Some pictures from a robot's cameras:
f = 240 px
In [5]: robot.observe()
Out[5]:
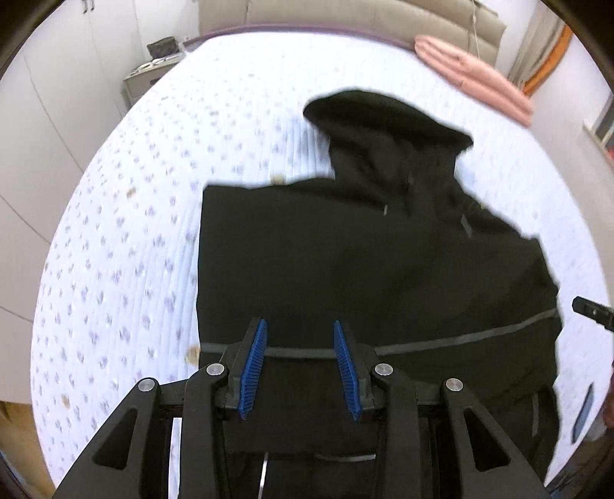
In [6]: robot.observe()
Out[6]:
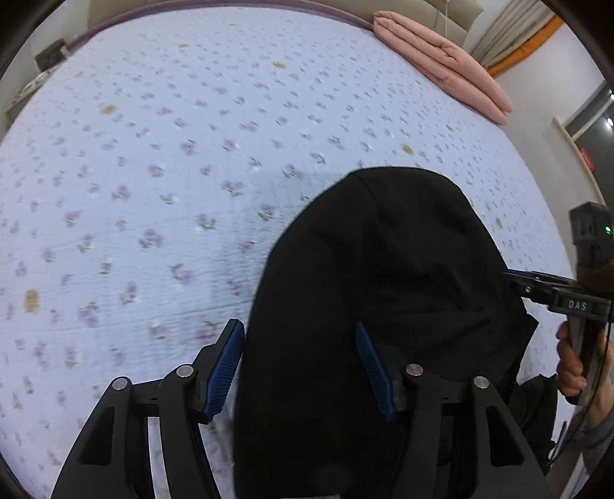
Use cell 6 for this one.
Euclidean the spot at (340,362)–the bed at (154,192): 7.2 inches
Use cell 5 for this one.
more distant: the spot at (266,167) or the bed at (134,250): the spot at (266,167)
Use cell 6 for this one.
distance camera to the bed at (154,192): 6.1 inches
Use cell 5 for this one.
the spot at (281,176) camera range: 11.8 inches
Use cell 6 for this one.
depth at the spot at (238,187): 7.0 inches
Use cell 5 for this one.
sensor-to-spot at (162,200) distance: 10.7 inches
